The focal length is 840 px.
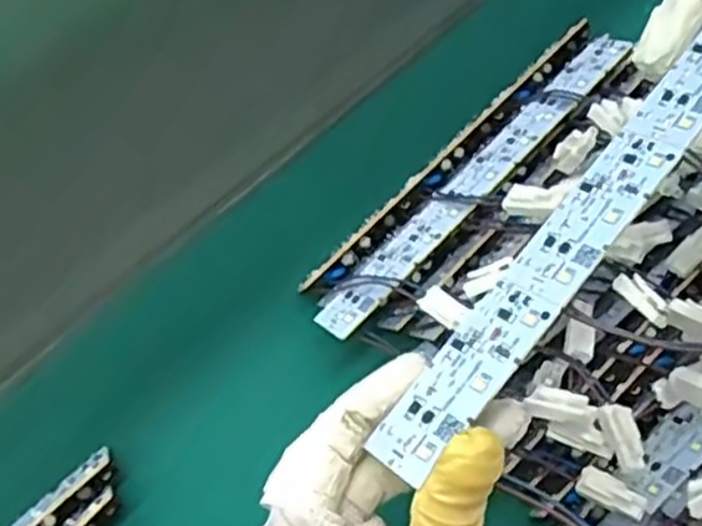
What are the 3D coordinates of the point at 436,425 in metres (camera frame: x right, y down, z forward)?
(0.024, 0.045, 0.229)

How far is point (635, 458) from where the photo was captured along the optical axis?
28.5 centimetres

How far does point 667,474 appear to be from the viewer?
29.8cm

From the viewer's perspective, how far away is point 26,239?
1.778 ft

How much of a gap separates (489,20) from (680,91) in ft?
1.307

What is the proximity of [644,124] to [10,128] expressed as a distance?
1.320ft

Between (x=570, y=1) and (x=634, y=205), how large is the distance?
1.368ft

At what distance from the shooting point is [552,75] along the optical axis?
1.339ft

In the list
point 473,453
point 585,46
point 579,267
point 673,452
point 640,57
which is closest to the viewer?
point 473,453

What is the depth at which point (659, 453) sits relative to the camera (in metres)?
0.308

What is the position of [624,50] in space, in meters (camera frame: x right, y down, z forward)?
(0.127, -0.099, 0.378)

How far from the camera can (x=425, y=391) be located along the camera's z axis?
23.8 centimetres

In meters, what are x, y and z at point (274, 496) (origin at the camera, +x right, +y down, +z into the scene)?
(-0.020, 0.062, 0.227)

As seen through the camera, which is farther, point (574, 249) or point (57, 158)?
point (57, 158)

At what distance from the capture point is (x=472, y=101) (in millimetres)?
670

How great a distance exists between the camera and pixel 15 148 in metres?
0.532

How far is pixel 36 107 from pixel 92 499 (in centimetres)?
27.5

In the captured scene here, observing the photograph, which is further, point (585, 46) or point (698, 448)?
point (585, 46)

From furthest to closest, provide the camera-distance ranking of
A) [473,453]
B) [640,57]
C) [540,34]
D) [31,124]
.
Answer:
[540,34] > [31,124] > [640,57] > [473,453]

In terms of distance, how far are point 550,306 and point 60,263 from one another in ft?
1.280

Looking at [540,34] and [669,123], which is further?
[540,34]

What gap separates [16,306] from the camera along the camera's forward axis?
1.784ft

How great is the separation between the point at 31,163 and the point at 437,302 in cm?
31.4
